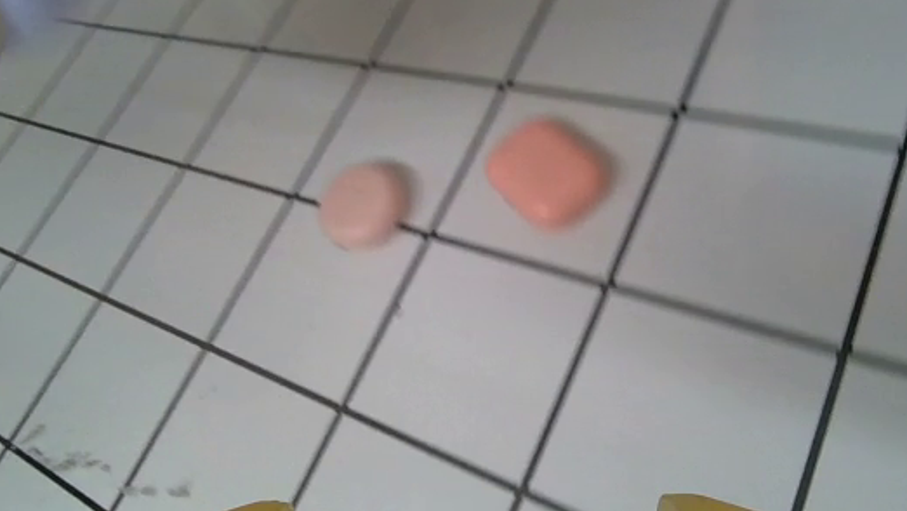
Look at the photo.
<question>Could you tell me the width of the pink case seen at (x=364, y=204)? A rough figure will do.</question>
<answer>About 5 cm, judging by the image.</answer>
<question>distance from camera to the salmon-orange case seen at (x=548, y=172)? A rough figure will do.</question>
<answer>Close to 33 cm.</answer>
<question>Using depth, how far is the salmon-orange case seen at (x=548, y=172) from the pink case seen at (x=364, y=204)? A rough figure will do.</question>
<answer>Straight line: 10 cm.</answer>
